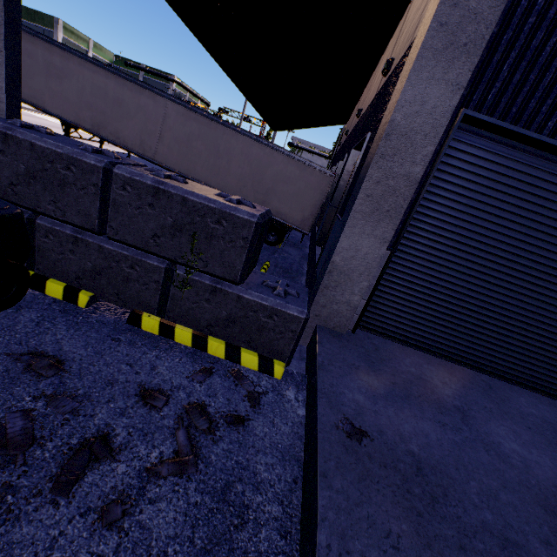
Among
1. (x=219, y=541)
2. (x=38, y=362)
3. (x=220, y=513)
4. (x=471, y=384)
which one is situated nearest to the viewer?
(x=219, y=541)

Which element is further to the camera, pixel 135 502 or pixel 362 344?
pixel 362 344

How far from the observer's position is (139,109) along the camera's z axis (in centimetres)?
1170

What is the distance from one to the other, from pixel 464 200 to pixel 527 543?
152 inches

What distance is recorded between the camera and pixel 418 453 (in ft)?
9.11

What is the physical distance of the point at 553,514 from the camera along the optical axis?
263 cm

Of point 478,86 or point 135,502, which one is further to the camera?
point 478,86

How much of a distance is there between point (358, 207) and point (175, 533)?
391 centimetres

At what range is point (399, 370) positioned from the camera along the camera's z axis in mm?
4137

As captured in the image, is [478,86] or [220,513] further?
[478,86]

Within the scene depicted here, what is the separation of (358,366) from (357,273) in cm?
137

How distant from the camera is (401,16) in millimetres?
8688

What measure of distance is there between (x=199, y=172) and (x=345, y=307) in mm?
10335

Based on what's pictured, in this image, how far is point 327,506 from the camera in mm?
2035

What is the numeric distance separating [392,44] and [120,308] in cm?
1115

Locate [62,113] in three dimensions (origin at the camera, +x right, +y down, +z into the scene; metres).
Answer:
(-9.44, -7.20, 12.16)

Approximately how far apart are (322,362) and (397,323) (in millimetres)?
1926

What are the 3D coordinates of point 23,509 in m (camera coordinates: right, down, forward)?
(-1.64, 1.49, 1.79)

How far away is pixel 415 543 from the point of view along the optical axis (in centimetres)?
200

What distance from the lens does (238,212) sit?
11.2 feet

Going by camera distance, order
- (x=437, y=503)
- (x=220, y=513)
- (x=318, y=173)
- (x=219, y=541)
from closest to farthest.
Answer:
1. (x=219, y=541)
2. (x=220, y=513)
3. (x=437, y=503)
4. (x=318, y=173)

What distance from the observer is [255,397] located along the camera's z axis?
3.28 m

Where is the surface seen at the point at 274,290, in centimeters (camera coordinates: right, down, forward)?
(-6, 17, 402)
